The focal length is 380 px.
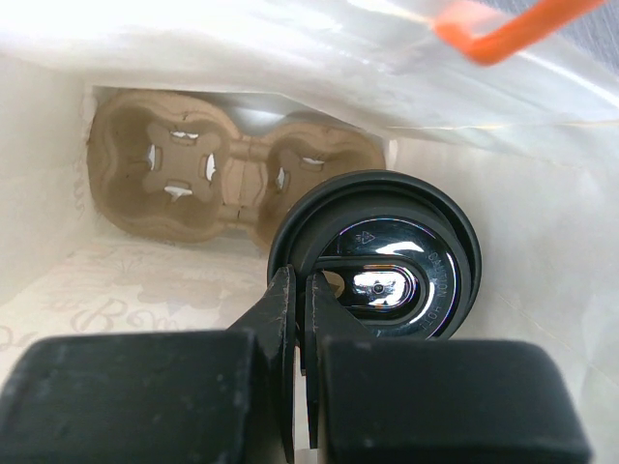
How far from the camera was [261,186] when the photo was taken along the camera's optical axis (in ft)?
1.086

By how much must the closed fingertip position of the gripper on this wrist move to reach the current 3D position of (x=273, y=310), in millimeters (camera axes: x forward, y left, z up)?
(-53, 7, -2)

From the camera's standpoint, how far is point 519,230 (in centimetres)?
15.1

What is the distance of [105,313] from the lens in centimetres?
19.7

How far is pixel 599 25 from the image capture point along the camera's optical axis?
1.045ft

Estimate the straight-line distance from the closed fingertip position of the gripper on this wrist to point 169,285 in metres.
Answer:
0.126

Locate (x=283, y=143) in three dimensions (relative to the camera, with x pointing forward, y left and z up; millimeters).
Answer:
(321, 23, 74)

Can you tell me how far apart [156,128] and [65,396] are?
309mm

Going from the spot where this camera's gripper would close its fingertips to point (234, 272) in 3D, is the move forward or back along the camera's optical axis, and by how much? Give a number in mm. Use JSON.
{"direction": "forward", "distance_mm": 133}

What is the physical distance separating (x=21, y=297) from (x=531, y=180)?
255mm

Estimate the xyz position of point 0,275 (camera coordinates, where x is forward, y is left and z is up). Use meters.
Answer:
(0.202, 0.167, -0.024)

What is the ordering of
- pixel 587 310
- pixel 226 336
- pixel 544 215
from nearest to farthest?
pixel 226 336, pixel 587 310, pixel 544 215

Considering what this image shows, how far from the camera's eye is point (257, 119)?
0.313 meters

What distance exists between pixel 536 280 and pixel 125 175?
301 mm

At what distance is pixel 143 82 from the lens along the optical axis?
0.883 ft

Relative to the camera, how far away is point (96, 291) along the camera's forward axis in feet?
0.719

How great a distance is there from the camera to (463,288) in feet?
0.484

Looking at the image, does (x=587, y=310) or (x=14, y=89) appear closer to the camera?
(x=587, y=310)

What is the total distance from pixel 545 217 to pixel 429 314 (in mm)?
55

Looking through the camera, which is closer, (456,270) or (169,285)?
(456,270)

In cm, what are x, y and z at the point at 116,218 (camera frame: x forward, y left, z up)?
(31.6, 16.3, 1.1)

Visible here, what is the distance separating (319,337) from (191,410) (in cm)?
5.0

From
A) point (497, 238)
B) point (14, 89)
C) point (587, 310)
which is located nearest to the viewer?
point (587, 310)

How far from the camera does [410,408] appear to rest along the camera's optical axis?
0.031m

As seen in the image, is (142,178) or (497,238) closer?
(497,238)

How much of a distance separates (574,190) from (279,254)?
0.104 metres

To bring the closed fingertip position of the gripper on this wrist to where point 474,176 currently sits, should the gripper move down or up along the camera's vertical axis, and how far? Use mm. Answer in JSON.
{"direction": "up", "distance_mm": 45}
